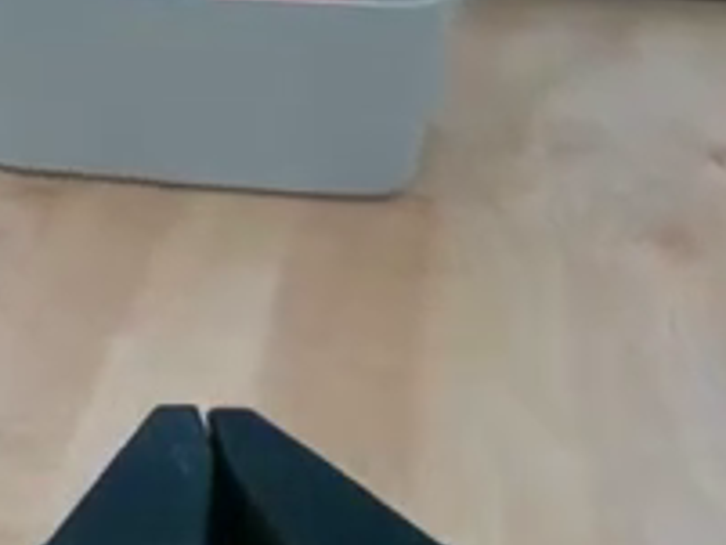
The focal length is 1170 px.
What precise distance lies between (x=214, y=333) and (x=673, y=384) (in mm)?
141

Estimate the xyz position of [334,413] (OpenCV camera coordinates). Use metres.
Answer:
(-0.010, 0.042, 0.356)

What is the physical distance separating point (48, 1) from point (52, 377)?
0.485 ft

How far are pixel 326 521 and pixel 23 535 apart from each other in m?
0.24

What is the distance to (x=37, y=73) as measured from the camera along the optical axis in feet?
1.42

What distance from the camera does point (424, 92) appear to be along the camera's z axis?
44.6 centimetres

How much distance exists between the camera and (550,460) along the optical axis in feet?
1.15

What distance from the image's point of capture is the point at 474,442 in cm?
35.3

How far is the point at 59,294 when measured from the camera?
0.39 m

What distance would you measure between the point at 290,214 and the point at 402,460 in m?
0.14

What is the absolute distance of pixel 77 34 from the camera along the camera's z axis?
0.42 m

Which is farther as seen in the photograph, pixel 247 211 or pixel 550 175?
pixel 550 175

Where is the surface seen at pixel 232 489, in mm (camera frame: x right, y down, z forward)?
(-10, 16, 88)

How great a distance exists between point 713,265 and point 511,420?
0.13 m

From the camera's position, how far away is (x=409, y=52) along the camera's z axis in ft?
1.42

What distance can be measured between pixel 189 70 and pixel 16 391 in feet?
0.48

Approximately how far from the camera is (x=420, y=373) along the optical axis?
379 millimetres

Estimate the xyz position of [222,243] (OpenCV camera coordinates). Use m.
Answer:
(-0.053, -0.011, 0.433)

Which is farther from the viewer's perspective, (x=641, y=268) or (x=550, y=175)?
(x=550, y=175)

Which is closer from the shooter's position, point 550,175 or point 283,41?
point 283,41

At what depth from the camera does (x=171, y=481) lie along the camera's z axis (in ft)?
0.28
